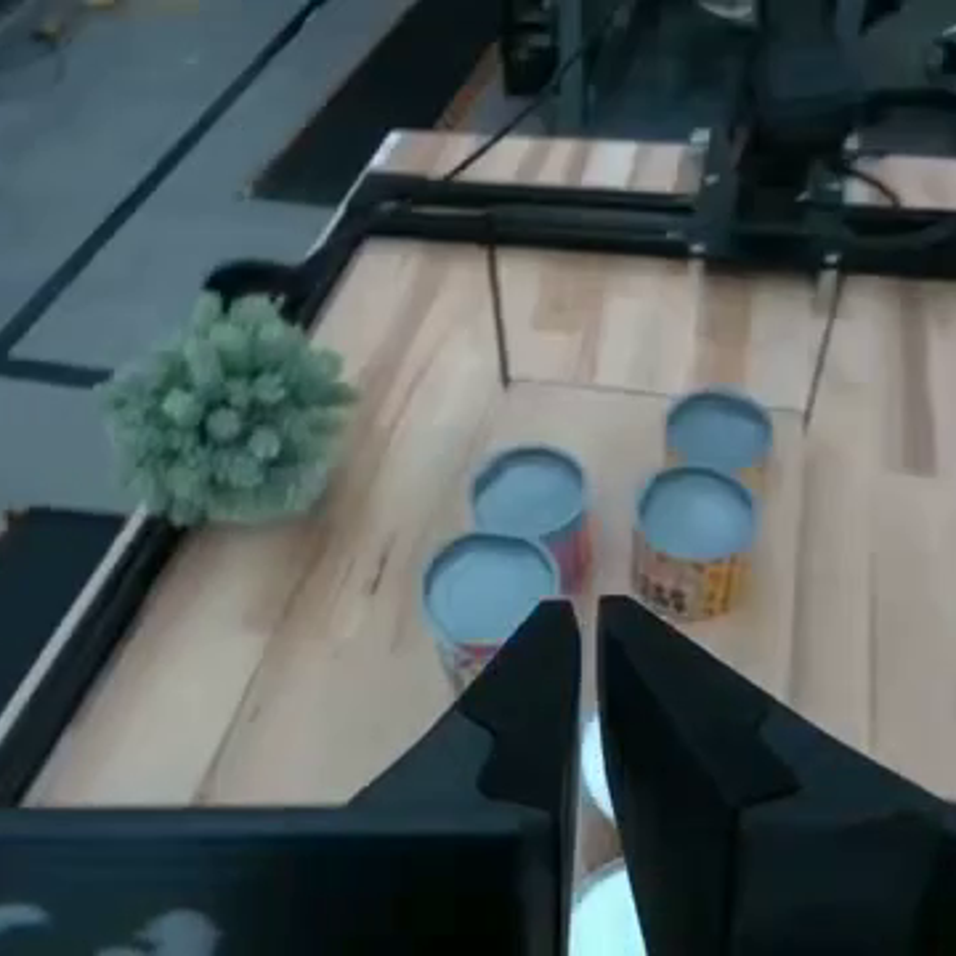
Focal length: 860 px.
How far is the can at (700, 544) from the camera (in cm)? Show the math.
True size: about 5.5 cm
Opposite edges: (636, 535), (747, 551)
Size in the image = sqrt((747 - 636)^2 + (551 - 535)^2) = 112 px
Distance from the camera = focal length * true size / size in the image = 860 * 5.5 / 112 = 42.2 cm
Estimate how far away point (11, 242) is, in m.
2.60
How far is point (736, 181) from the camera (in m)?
0.73
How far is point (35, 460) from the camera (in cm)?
194.8
